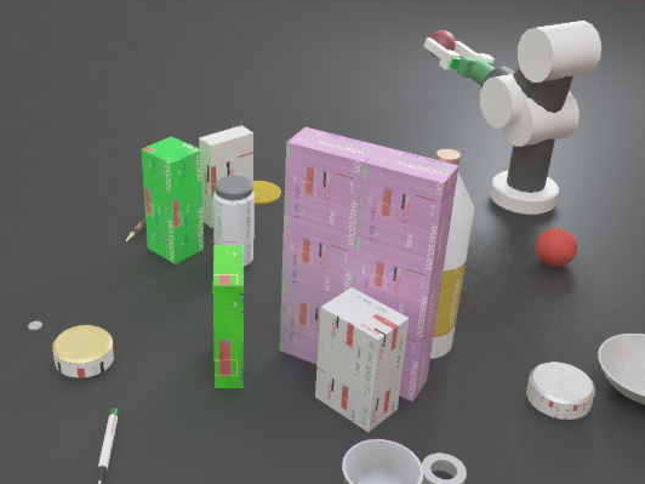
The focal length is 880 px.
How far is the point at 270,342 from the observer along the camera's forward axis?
130.8cm

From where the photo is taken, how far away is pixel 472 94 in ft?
7.06

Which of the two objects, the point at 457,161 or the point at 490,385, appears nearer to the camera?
the point at 457,161

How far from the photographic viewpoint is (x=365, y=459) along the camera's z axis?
104.1 centimetres

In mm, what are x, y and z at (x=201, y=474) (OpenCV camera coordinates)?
(-150, 289, 1082)

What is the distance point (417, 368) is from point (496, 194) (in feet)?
1.96

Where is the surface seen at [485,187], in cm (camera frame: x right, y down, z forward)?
(31.8, -10.7, 175.2)

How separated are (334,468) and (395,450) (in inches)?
4.27

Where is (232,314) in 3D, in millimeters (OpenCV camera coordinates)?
(-119, 96, 1149)

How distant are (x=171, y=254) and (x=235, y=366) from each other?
33.4cm

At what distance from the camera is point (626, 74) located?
7.538 feet

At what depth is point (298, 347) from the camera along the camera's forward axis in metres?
1.27

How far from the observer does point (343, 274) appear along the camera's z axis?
117.0 centimetres

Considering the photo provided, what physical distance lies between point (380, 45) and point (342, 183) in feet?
4.59

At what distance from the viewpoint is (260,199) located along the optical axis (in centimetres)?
166.1

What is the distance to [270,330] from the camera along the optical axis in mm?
1333

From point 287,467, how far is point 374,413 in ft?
0.44

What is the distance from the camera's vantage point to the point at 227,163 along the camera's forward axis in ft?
5.00

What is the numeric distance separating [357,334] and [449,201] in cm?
19.9
